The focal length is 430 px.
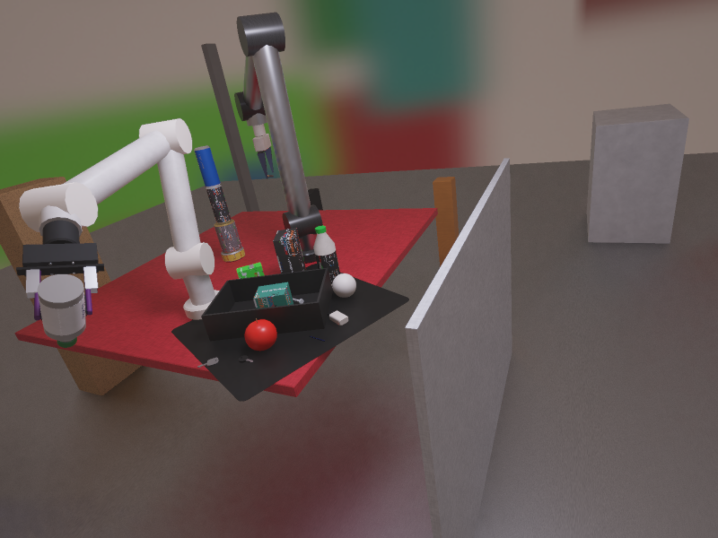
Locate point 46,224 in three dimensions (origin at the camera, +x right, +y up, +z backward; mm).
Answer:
(-599, 85, -825)

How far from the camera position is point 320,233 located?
1.209 meters

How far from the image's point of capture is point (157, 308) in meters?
1.329

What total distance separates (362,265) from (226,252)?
1.759 ft

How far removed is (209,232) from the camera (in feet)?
6.512

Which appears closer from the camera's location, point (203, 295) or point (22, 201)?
point (22, 201)

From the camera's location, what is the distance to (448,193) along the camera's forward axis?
2.261m

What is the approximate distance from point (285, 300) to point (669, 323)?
72.50 inches

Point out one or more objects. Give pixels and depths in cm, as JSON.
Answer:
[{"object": "ball", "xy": [344, 285], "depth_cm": 116.1}, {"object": "box", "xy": [289, 251], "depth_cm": 125.6}, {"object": "can", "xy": [218, 204], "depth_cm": 151.9}]

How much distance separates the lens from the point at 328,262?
1229 millimetres

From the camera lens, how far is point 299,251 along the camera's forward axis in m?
1.302

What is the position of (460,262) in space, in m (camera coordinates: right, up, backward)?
(0.221, 0.015, -0.935)

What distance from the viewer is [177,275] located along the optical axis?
1.179 m

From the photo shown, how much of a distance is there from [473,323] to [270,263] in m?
0.758

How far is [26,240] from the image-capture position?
1.819 m

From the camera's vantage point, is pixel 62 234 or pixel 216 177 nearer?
pixel 62 234

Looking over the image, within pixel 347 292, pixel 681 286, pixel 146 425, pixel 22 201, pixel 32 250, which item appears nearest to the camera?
pixel 32 250

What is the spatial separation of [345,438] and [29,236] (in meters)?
1.571
